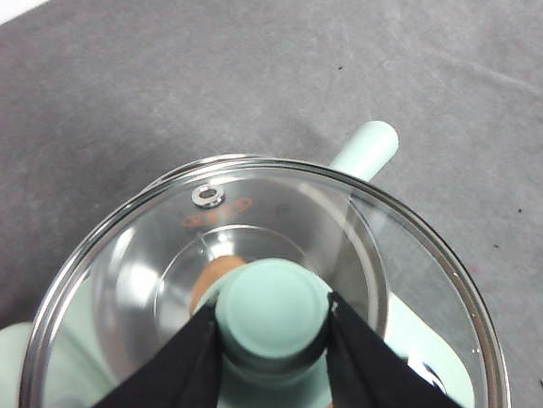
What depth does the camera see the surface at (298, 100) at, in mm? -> The surface at (298, 100) sits about 466 millimetres away.
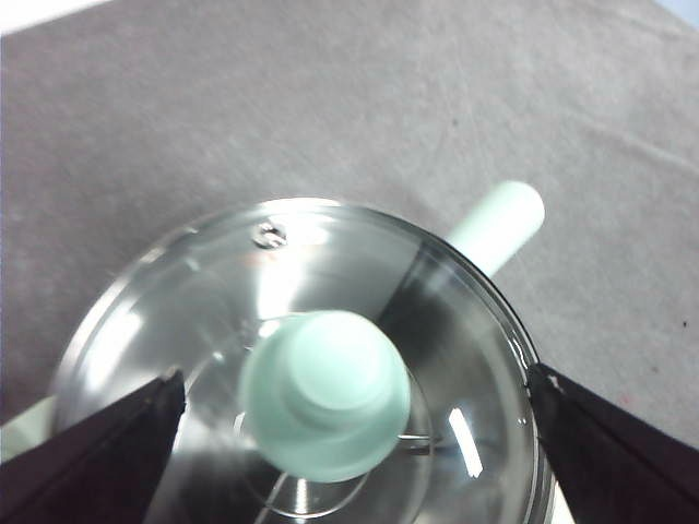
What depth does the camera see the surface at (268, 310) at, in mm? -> The surface at (268, 310) sits about 194 millimetres away.
